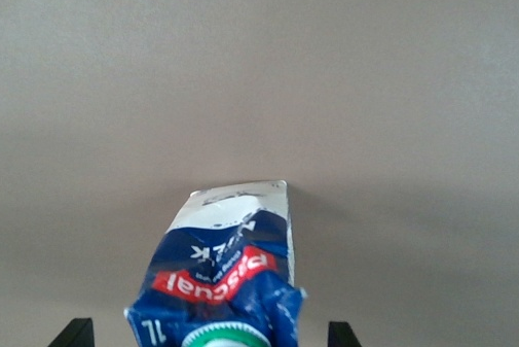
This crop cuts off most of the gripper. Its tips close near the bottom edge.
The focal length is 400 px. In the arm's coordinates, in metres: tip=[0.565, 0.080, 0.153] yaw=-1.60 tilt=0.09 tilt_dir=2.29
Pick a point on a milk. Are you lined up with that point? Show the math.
Milk: at (223, 287)
Going straight down, the gripper lands at: (214, 330)
Gap right in the image ≈ 0.005 m
Gap up in the image ≈ 0.026 m
Image right, in the arm's axes = (cos(yaw), sin(yaw)) = (cos(-1.60), sin(-1.60)) = (-0.029, -1.000)
Image up, in the arm's axes = (-sin(yaw), cos(yaw)) = (1.000, -0.029)
Move = gap right * image right + gap up * image up = 0.005 * (-0.029, -1.000) + 0.026 * (1.000, -0.029) = (0.026, -0.006) m
Goal = tip + move = (0.565, 0.080) + (0.026, -0.006) = (0.591, 0.074) m
Length of the move = sqrt(0.026^2 + (-0.006)^2) = 0.027 m
Lined up (within 0.02 m)? 0.027 >= 0.02, so no
